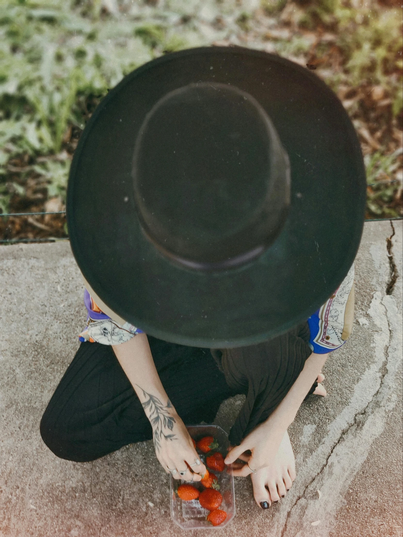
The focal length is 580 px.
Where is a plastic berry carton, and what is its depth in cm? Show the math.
Position in the image: (224, 480)
Edges: (195, 528), (217, 425)
Size in the image = √((217 − 195)² + (528 − 425)²) = 105 px
Real size ≈ 18.9 cm
Depth = focal length × real size / size in the image = 580 × 18.9 / 105 = 104.4 cm
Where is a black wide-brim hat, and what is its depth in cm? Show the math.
Position in the image: (217, 197)
Edges: (120, 315), (316, 76)
Size in the image = √((316 − 120)² + (315 − 76)²) = 309 px
Real size ≈ 36.3 cm
Depth = focal length × real size / size in the image = 580 × 36.3 / 309 = 68.1 cm
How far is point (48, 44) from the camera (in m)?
1.348
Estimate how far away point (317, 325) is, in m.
0.934
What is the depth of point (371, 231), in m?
1.288
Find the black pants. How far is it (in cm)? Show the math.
Position in the image: (186, 383)
Edges: (42, 419), (309, 355)
Size in the image = √((309 − 42)² + (419 − 355)²) = 275 px
Real size ≈ 47.9 cm
Depth = focal length × real size / size in the image = 580 × 47.9 / 275 = 101.0 cm
